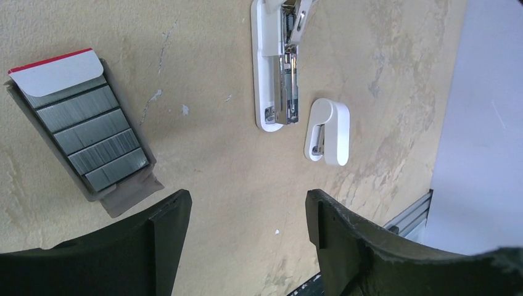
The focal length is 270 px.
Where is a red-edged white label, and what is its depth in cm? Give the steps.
Pixel: (58, 73)
Endpoints: (52, 57), (60, 90)
Size in pixels = sqrt((60 - 52)^2 + (90 - 57)^2) = 34 px
Actual size ≈ 1.6 cm
Distance from the camera = focal length * actual size / size in pixels = 270 * 1.6 / 34 = 12.7 cm
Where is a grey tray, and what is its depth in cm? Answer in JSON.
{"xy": [126, 196], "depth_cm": 16.3}
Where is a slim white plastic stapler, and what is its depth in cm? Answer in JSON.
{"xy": [274, 74], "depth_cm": 20.6}
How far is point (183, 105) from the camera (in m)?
0.182
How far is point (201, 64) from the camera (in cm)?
18.4
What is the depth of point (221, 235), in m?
0.230
